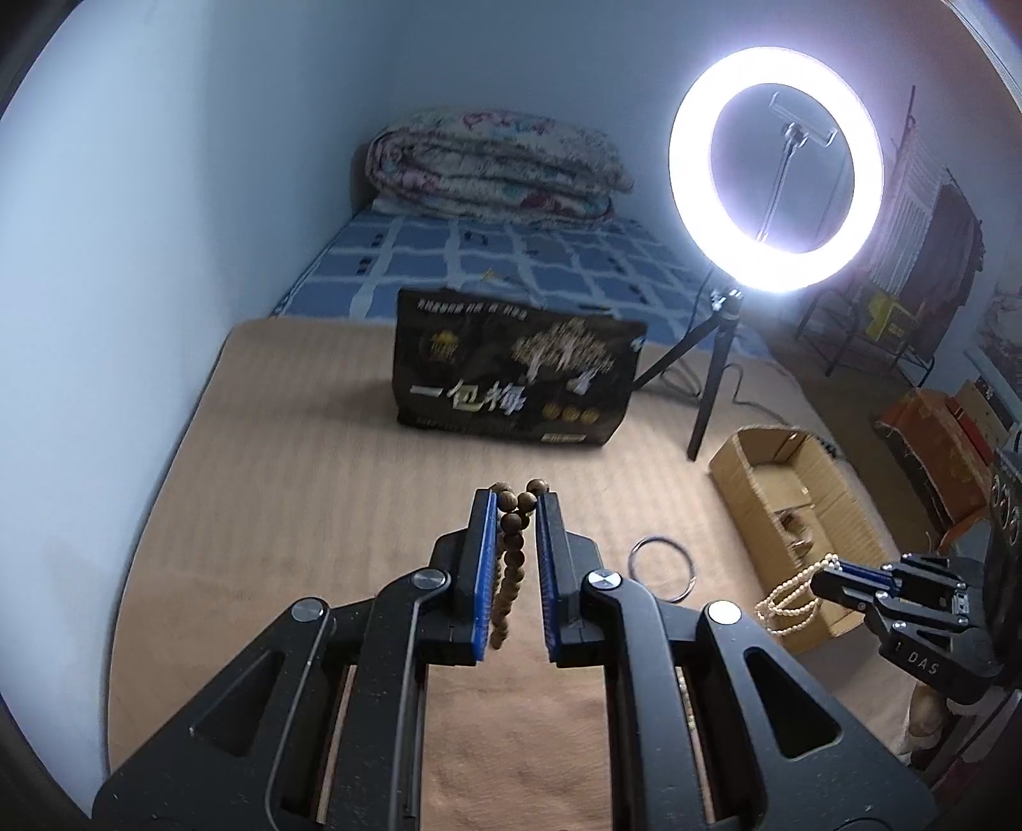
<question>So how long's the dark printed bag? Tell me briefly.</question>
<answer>My estimate is 23.1 centimetres.</answer>
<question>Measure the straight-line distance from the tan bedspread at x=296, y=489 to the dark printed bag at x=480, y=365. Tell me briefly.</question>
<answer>Roughly 20.9 centimetres.</answer>
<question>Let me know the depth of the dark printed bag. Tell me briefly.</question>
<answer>Depth: 36.7 centimetres.</answer>
